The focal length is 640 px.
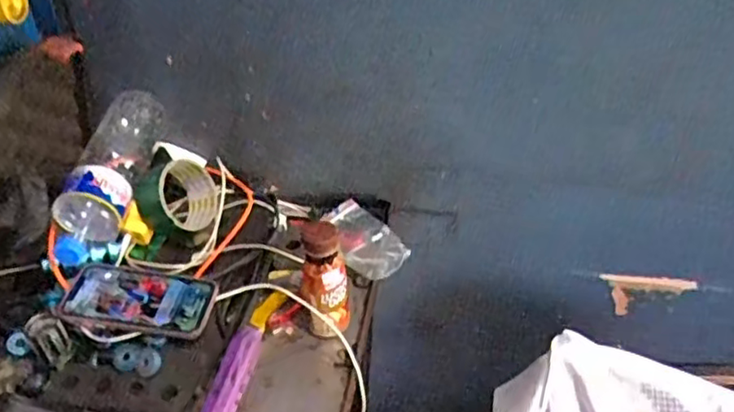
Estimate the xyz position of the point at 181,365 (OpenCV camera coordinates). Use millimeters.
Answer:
(-185, 159, 635)

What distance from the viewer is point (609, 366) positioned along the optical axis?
792 mm

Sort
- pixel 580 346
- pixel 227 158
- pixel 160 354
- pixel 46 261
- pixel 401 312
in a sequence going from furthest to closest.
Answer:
pixel 401 312 → pixel 227 158 → pixel 580 346 → pixel 46 261 → pixel 160 354

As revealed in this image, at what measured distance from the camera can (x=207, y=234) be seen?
77.5 cm

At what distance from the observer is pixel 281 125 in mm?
867

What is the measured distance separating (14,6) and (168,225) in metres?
0.289

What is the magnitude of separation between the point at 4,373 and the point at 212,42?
0.432 m

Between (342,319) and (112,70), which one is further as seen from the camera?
(112,70)

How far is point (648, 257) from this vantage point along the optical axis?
3.050 feet

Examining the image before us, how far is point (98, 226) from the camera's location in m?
0.733

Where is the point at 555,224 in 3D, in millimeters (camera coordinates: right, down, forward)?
(267, 27, 915)

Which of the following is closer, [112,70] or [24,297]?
[24,297]

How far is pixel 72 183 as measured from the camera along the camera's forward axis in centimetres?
72.0

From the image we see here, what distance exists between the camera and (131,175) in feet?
2.550

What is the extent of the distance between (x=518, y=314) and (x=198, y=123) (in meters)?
0.600

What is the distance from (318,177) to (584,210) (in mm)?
369

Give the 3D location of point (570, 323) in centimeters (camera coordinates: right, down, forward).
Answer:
(33.7, 19.7, 107.0)

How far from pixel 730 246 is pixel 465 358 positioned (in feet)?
1.544

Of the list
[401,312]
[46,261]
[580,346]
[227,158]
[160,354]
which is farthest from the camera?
[401,312]

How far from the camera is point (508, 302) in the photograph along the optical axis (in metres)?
1.064

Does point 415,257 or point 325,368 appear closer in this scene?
point 325,368

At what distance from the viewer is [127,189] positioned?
74.5cm

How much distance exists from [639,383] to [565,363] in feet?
0.290
